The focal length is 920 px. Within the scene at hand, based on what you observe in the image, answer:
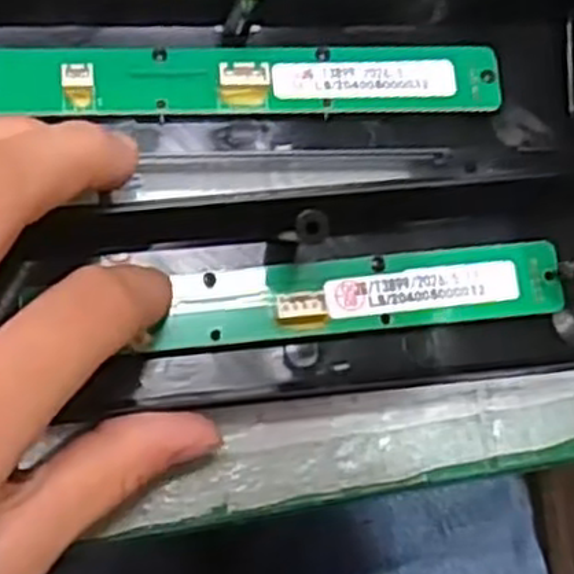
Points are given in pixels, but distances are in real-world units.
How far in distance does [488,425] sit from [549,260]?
0.154ft

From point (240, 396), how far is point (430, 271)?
0.06 metres

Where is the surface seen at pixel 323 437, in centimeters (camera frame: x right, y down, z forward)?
(0.9, 4.0, 24.4)

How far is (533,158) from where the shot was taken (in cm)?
25.9

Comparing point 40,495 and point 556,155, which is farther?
point 556,155

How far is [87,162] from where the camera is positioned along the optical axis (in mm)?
191

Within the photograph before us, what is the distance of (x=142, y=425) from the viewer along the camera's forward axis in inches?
8.50

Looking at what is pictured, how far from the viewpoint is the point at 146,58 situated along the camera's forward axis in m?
0.24

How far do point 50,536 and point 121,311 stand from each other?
5.5 cm

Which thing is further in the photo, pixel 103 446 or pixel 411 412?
pixel 411 412

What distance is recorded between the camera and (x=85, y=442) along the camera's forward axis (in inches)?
8.25

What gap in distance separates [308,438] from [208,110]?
9.0 cm

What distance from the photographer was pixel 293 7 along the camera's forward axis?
0.26 metres

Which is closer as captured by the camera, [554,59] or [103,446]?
[103,446]

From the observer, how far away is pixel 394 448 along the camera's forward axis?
0.812 feet

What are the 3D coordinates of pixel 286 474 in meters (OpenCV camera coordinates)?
(0.000, 0.049, 0.241)

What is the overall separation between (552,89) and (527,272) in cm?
5.4

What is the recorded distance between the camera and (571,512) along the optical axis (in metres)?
0.94

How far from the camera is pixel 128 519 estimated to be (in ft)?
0.76

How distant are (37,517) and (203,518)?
54 mm

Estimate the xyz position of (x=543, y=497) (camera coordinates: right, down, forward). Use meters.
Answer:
(0.286, 0.237, 1.065)
